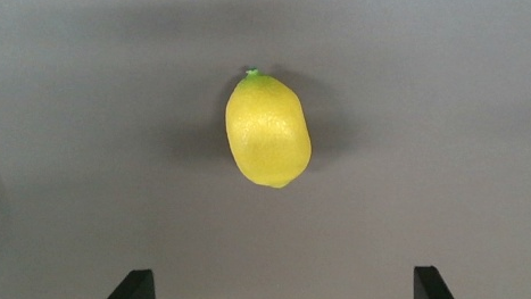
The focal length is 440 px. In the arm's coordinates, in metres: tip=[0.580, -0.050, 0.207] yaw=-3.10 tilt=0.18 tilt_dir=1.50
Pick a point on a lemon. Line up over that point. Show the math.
Lemon: at (270, 142)
Going straight down, the gripper lands at: (301, 129)
Offset right in the image ≈ -0.021 m
Offset up in the image ≈ -0.006 m
Image right, in the arm's axes = (cos(yaw), sin(yaw)) = (cos(-3.10), sin(-3.10)) = (-0.999, -0.042)
Image up, in the arm's axes = (-sin(yaw), cos(yaw)) = (0.042, -0.999)
Move = offset right · image right + offset up · image up = -0.021 · (-0.999, -0.042) + (-0.006) · (0.042, -0.999) = (0.021, 0.007) m
Goal = tip + move = (0.580, -0.050) + (0.021, 0.007) = (0.601, -0.043) m
Distance to move = √(0.021² + 0.007²) = 0.022 m
Lined up before moving (within 0.02 m)? 0.022 ≥ 0.02, so no
